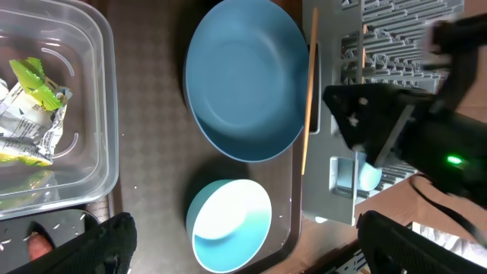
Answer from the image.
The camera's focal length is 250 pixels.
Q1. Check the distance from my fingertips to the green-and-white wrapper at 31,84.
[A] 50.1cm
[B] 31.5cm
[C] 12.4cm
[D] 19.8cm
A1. [D] 19.8cm

